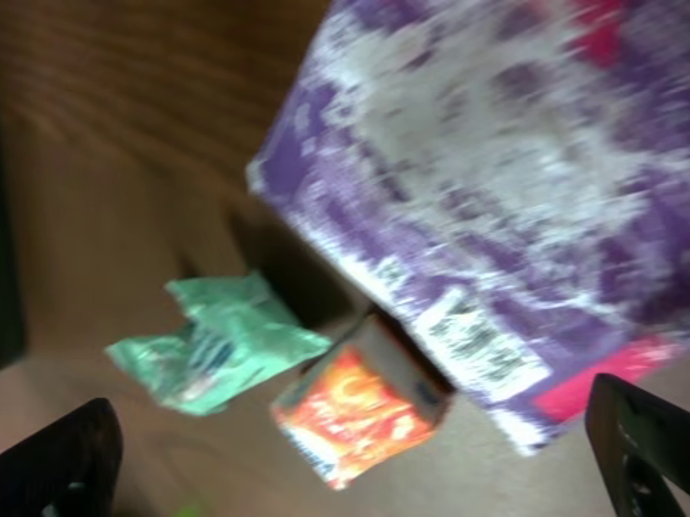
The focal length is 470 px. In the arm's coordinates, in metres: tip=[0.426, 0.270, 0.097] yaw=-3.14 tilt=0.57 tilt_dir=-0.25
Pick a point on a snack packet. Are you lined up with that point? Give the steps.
Snack packet: pixel (361, 410)
Spot straight below the gripper: (425, 339)
Offset right in the image ≈ -0.037 m
Offset up in the image ≈ -0.055 m
Image right, in the arm's axes = (cos(yaw), sin(yaw)) = (cos(-3.14), sin(-3.14)) = (-1.000, -0.002)
Image up, in the arm's axes = (-sin(yaw), cos(yaw)) = (0.002, -1.000)
Move = offset right · image right + offset up · image up = -0.037 · (-1.000, -0.002) + (-0.055) · (0.002, -1.000) = (0.037, 0.055) m
New position = tip + move = (0.426, 0.270) + (0.037, 0.055) = (0.463, 0.325) m
Length of the move = √(0.037² + 0.055²) = 0.066 m
Lined up (within 0.02 m)? 0.066 ≥ 0.02, so no
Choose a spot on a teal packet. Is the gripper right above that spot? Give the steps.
Teal packet: pixel (243, 342)
Spot straight below the gripper: (425, 339)
Offset right in the image ≈ -0.095 m
Offset up in the image ≈ -0.037 m
Image right, in the arm's axes = (cos(yaw), sin(yaw)) = (cos(-3.14), sin(-3.14)) = (-1.000, -0.002)
Image up, in the arm's axes = (-sin(yaw), cos(yaw)) = (0.002, -1.000)
Move = offset right · image right + offset up · image up = -0.095 · (-1.000, -0.002) + (-0.037) · (0.002, -1.000) = (0.095, 0.037) m
New position = tip + move = (0.426, 0.270) + (0.095, 0.037) = (0.521, 0.307) m
Length of the move = √(0.095² + 0.037²) = 0.102 m
Lined up (within 0.02 m)? 0.102 ≥ 0.02, so no
